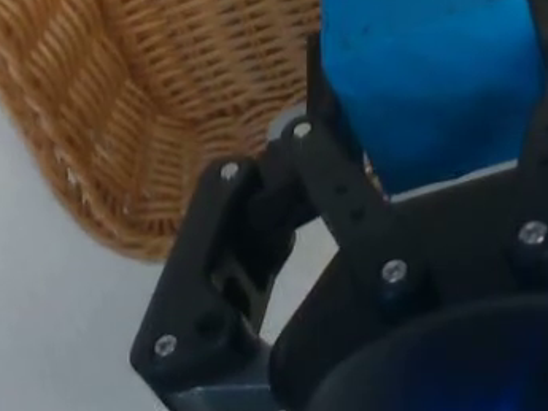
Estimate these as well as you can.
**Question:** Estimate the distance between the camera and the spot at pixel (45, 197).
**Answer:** 438 millimetres

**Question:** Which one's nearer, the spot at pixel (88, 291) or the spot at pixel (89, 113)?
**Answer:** the spot at pixel (89, 113)

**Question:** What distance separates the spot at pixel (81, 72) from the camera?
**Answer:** 367 millimetres

